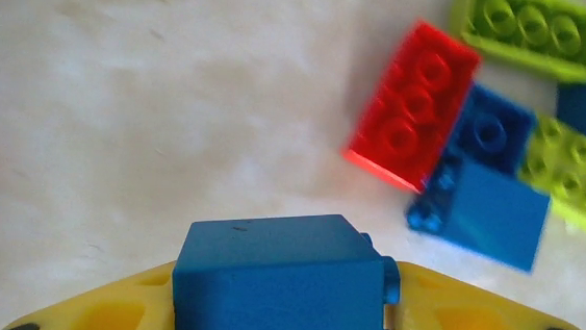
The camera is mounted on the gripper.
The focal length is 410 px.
Input: If the red curved lego near (399, 142) were in the middle of the frame, which direction, left or right, would the camera turn to put the lime green brick near (541, 31) there instead?
Output: Right.
Input: If the picture were reflected across its vertical centre line, is the lime green brick near (541, 31) then to the left or right of the red curved lego near (399, 142)?
Output: Left.
